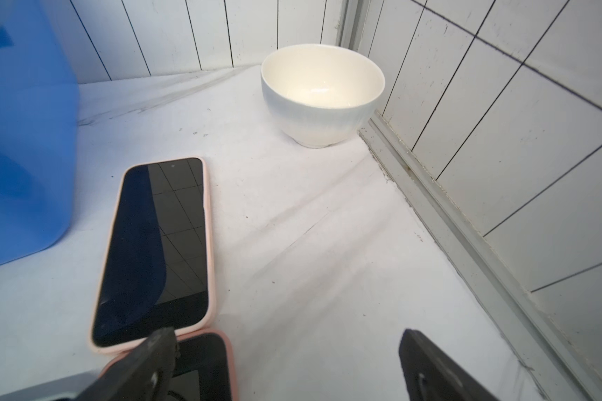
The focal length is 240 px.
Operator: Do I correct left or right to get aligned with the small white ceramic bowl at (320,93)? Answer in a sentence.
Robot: From the hand's current position, the small white ceramic bowl at (320,93) is to the right.
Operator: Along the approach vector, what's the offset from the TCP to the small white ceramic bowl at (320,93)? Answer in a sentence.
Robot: The forward offset of the small white ceramic bowl at (320,93) from the gripper's fingertips along the approach axis is 278 mm.
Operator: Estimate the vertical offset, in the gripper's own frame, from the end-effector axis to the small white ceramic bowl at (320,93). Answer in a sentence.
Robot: For the arm to point straight at the small white ceramic bowl at (320,93), its up/down shift in the gripper frame is 78 mm up.
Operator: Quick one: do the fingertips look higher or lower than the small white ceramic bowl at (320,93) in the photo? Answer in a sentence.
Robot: The fingertips are lower in the photo.
